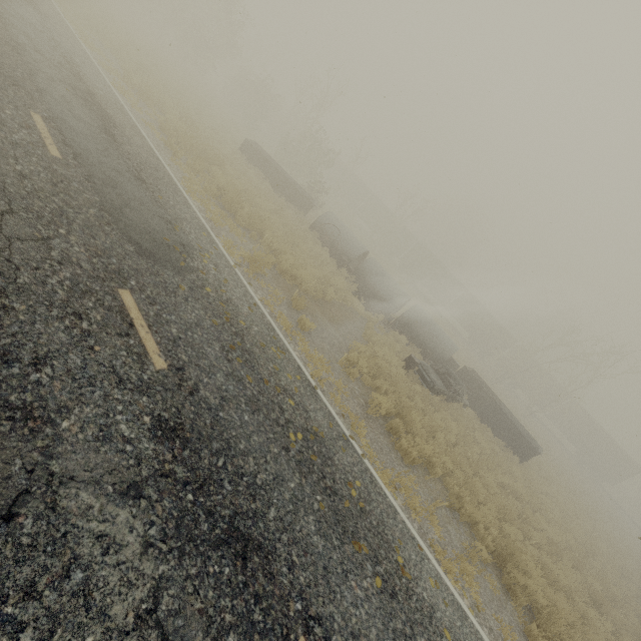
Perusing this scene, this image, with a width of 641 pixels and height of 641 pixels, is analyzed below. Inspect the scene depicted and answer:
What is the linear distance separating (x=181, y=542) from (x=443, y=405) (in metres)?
12.4

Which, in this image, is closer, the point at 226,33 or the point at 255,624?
the point at 255,624

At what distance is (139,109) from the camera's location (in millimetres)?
12562

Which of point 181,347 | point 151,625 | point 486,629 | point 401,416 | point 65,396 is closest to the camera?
point 151,625

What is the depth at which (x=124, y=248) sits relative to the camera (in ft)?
18.6

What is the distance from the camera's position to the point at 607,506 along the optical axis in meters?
30.5

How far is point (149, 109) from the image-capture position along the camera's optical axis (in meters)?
13.8

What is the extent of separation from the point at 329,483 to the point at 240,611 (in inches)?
94.7

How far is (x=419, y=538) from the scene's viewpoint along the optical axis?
6250mm

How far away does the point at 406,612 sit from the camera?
182 inches

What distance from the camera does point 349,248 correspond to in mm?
19688

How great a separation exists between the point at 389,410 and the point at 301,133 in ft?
94.8

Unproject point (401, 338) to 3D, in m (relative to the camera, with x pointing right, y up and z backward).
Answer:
(4.39, -0.95, -17.44)

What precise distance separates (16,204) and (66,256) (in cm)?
104

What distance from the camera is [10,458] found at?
2.71 m

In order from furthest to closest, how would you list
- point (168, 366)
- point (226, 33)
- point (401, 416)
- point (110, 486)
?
point (226, 33)
point (401, 416)
point (168, 366)
point (110, 486)

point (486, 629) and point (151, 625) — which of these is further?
point (486, 629)

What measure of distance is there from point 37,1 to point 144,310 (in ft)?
52.8

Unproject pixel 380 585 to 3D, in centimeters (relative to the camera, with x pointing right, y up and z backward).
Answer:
(85, -379, -459)

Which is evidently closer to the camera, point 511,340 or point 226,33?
point 226,33

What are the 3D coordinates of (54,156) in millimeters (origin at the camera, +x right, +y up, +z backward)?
(-5011, 3086, -6039)

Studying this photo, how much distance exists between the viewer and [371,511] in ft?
18.6
